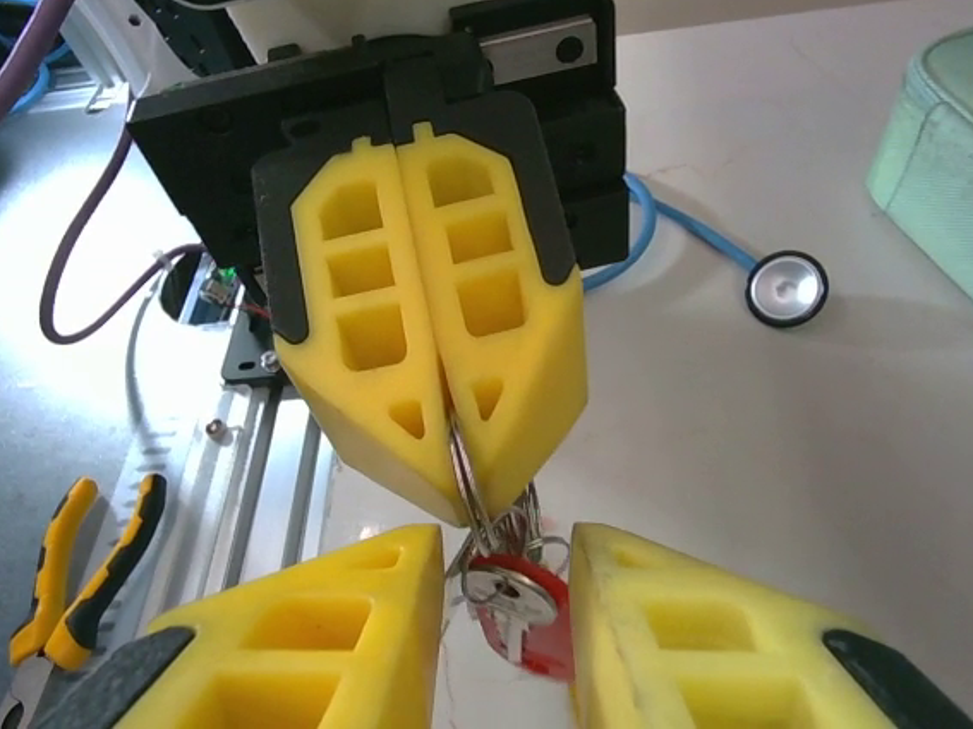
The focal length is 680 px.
Which side of the round metal disc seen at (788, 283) would you tap to send it away from the middle of the picture, right or left? Answer: left
To move the round metal disc closer to the middle of the picture, which way would it have to go, right or left? Answer: left
